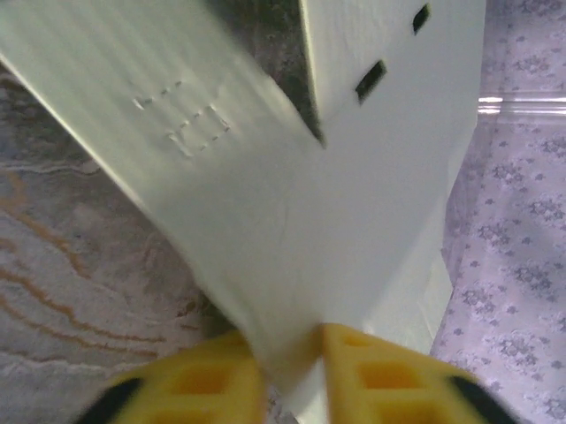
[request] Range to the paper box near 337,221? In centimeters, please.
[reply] 11
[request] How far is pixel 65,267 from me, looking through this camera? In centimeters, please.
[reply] 6
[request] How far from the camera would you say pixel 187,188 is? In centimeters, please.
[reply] 7
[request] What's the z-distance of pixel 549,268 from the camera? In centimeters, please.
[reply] 53
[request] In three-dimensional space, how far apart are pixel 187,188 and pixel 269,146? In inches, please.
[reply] 1
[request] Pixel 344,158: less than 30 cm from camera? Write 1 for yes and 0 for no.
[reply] 1
